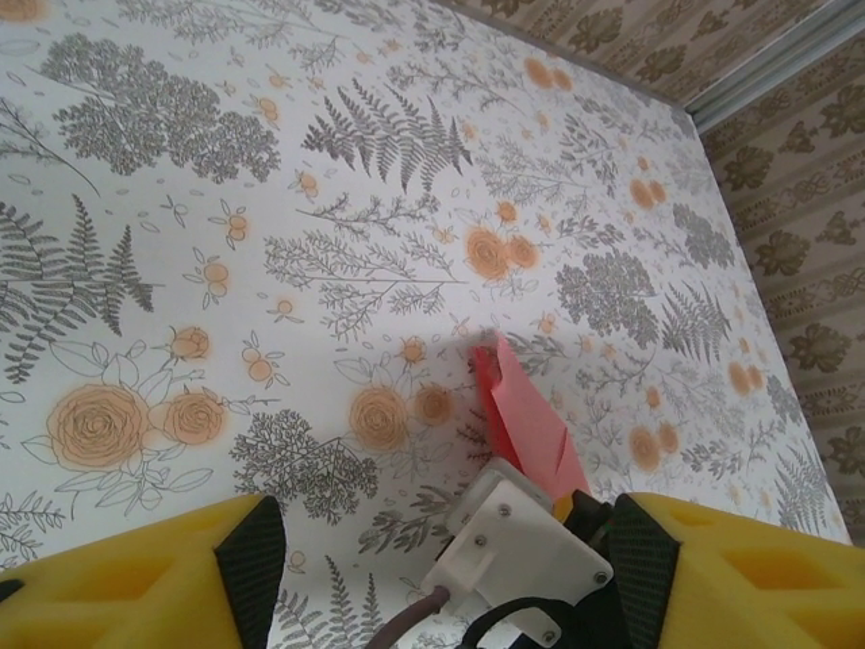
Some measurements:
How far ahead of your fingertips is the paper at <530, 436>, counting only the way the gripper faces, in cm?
Roughly 23.5 centimetres

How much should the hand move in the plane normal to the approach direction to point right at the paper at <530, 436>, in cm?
Right 6.4 centimetres and down 16.3 centimetres

